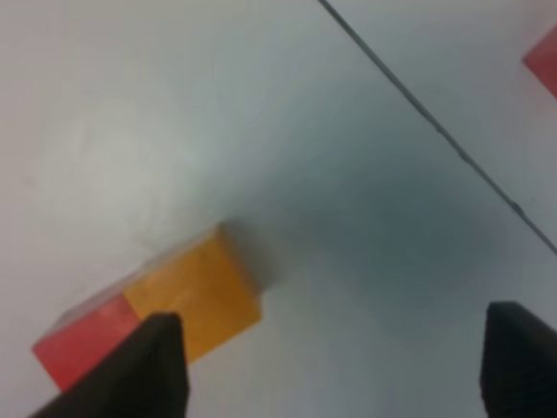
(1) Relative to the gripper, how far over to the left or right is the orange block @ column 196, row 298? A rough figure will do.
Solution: left 44 millimetres
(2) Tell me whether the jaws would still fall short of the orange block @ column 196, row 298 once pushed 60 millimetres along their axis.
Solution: yes
